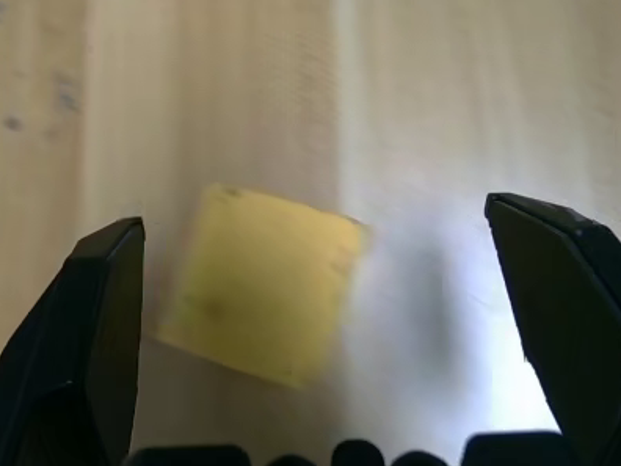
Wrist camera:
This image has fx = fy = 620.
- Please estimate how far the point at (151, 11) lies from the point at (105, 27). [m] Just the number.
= 0.016
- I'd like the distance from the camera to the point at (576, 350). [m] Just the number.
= 0.095
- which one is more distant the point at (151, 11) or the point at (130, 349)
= point at (151, 11)
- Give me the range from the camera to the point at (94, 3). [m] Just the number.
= 0.199
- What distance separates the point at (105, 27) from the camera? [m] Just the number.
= 0.197
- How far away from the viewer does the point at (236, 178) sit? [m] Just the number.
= 0.188
